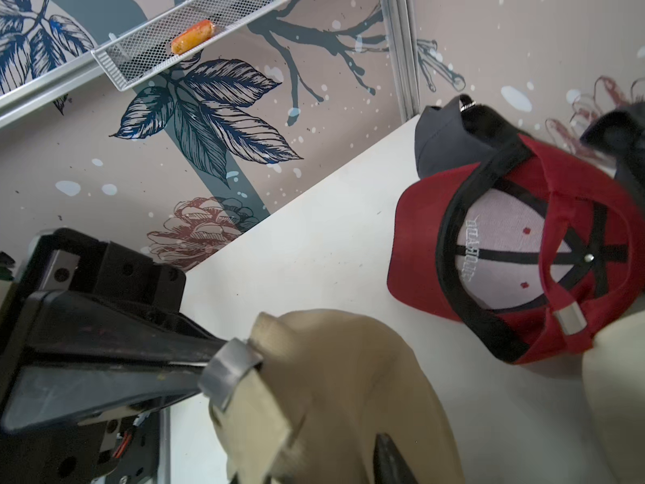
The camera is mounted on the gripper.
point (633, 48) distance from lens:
343 millimeters
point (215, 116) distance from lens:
563 millimeters
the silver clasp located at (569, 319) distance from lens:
210 millimeters
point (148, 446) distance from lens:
371 millimeters
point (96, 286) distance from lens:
131 millimeters
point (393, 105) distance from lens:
722 millimeters
